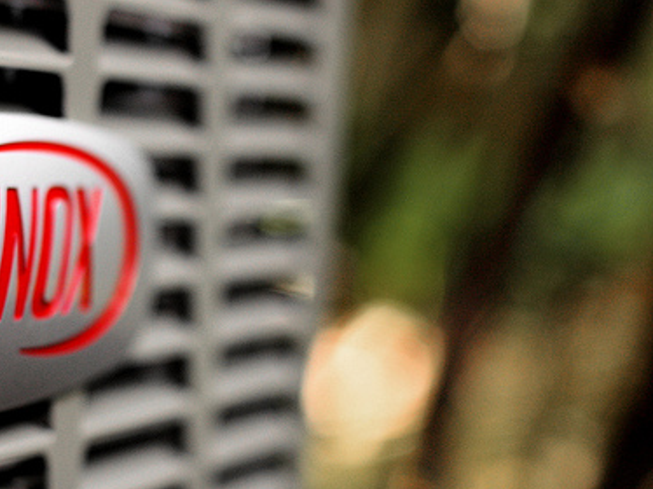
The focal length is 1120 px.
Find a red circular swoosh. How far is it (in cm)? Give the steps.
Position in the image: (126, 255)
Edges: (72, 147), (103, 334)
Size in the image = sqrt((103 - 72)^2 + (334 - 147)^2) = 190 px
Real size: about 5.3 cm
Depth = focal length * real size / size in the image = 1120 * 5.3 / 190 = 31.2 cm
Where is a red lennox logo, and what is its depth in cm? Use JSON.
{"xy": [11, 254], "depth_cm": 27.9}
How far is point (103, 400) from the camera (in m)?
0.331
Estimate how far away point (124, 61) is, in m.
0.313
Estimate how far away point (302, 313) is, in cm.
39.8
